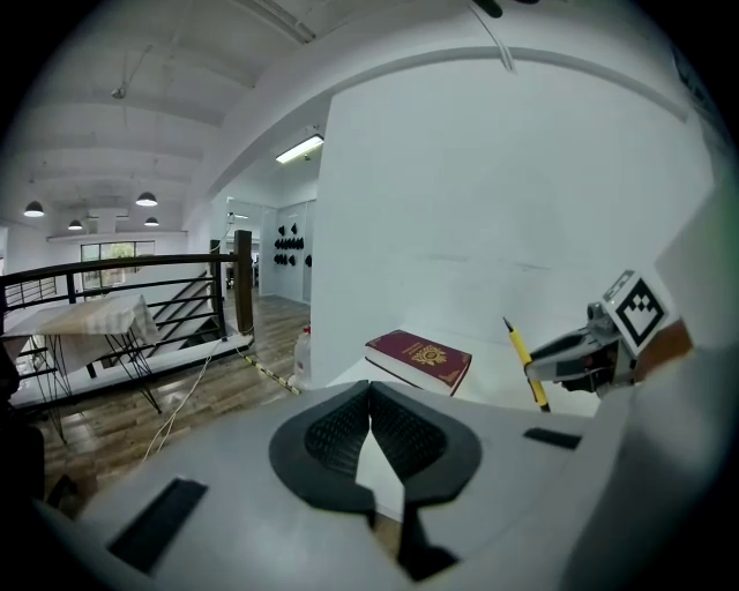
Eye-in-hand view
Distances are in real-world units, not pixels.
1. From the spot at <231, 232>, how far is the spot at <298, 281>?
approximately 215.1 cm
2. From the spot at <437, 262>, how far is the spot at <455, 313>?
approximately 20.7 cm
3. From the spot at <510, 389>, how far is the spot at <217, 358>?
approximately 222.4 cm
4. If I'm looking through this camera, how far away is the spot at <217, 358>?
approximately 140.6 cm
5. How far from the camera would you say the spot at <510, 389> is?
approximately 30.4 cm
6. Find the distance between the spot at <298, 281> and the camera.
approximately 402.3 cm
